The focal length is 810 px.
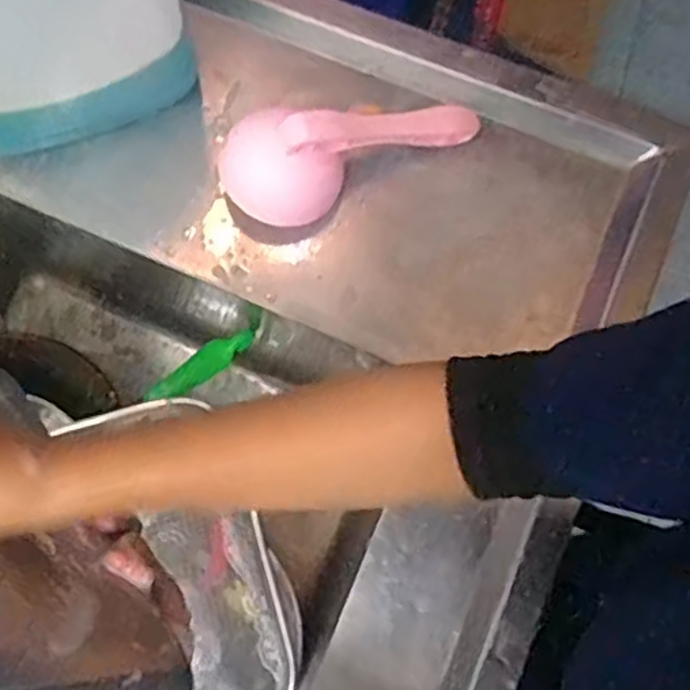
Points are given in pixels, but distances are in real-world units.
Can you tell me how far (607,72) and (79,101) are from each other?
400 mm

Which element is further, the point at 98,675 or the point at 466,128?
the point at 466,128

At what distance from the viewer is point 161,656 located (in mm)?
369

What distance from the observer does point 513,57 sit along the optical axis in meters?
0.636

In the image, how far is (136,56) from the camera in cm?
55.8

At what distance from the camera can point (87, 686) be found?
330 mm

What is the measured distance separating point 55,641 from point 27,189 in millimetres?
390

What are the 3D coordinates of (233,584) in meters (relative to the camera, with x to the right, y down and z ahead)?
(-0.104, 0.211, 0.737)

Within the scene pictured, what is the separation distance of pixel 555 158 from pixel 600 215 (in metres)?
0.057

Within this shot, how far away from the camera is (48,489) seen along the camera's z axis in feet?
1.156

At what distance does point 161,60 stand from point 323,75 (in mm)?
149

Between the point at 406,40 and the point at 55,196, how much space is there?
30.6 centimetres

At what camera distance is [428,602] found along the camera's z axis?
57.6 cm

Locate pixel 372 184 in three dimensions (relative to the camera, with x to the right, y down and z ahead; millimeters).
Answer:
(18, -127, 626)

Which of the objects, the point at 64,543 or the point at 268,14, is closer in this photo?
the point at 64,543

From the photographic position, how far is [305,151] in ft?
1.882

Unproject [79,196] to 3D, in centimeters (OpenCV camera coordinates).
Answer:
(-21.3, -12.0, 61.5)

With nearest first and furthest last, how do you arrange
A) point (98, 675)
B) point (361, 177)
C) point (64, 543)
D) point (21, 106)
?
1. point (98, 675)
2. point (64, 543)
3. point (21, 106)
4. point (361, 177)

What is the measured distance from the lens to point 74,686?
1.071 ft

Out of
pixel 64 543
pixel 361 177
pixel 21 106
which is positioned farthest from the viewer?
pixel 361 177

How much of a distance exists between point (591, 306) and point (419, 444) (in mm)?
310

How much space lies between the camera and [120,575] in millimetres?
391

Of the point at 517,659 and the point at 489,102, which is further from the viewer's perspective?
the point at 489,102
